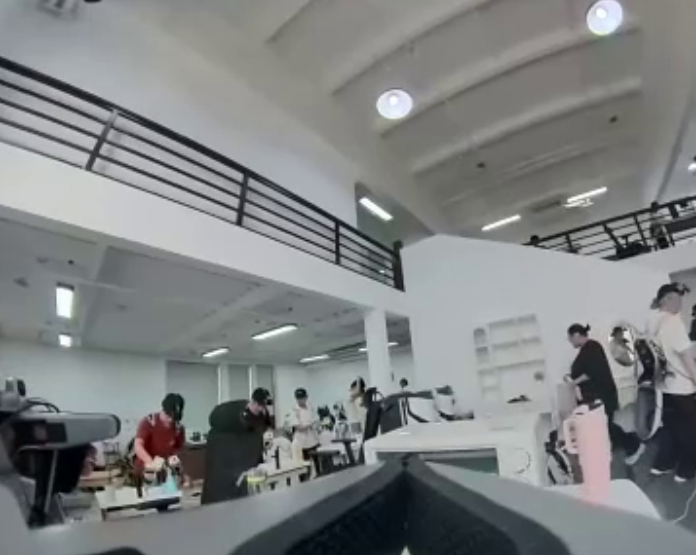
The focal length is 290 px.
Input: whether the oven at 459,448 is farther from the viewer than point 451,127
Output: Nope
